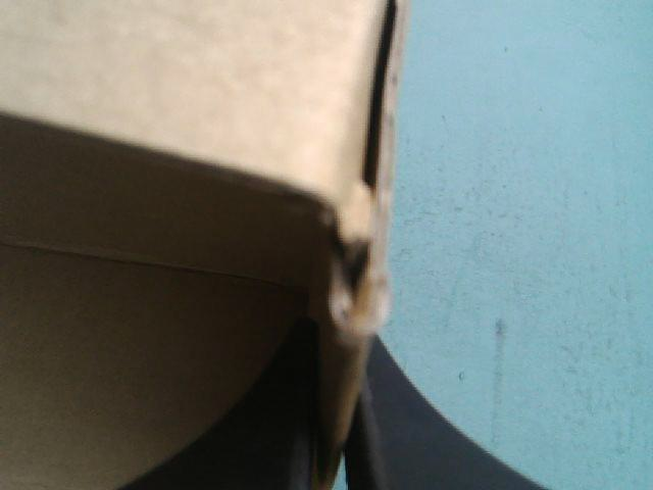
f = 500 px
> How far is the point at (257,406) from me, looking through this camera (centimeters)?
8.1 cm
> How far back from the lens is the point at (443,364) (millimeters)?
275 mm
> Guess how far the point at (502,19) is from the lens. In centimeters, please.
40.3 cm
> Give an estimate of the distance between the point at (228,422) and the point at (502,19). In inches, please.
16.1 in
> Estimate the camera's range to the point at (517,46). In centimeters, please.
39.3 cm
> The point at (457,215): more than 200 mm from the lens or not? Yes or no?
yes
